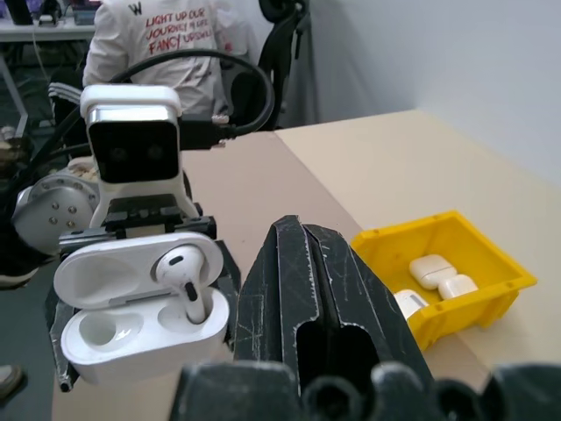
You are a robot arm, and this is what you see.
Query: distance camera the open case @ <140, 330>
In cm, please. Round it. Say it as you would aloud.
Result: fourteen centimetres
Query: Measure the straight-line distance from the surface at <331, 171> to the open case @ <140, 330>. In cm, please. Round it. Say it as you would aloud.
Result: fifty-one centimetres
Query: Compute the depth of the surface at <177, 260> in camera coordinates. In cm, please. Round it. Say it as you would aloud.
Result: thirteen centimetres
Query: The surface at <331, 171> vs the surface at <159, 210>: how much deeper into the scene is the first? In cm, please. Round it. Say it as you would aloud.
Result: forty-four centimetres
